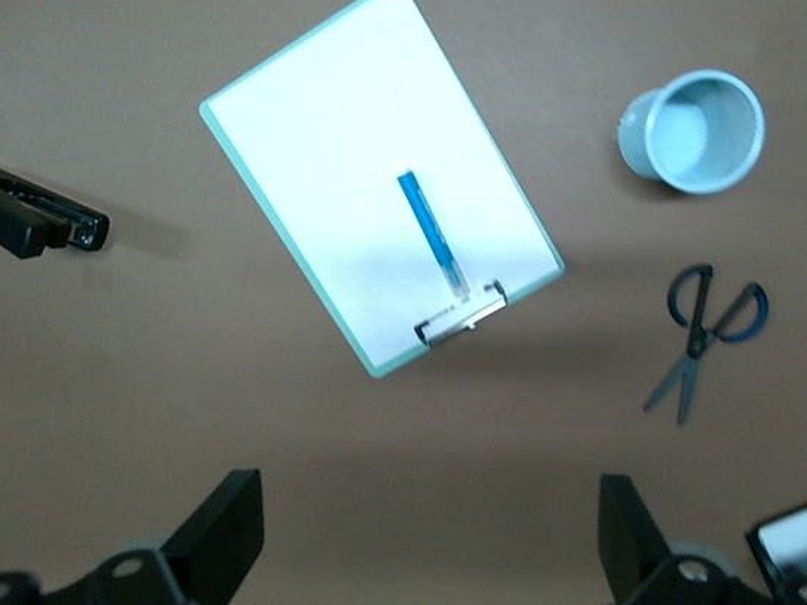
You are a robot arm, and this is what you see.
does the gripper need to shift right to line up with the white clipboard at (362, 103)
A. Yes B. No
B.
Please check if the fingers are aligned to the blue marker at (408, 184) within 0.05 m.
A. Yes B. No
B.
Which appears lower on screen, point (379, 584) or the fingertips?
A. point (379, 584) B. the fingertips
A.
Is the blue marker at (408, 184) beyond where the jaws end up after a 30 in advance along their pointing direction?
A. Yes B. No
B.
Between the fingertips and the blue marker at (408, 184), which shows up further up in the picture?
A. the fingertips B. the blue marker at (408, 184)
B.
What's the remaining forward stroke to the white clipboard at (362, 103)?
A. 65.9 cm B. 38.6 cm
B.
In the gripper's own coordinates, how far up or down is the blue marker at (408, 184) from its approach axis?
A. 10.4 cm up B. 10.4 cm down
A.
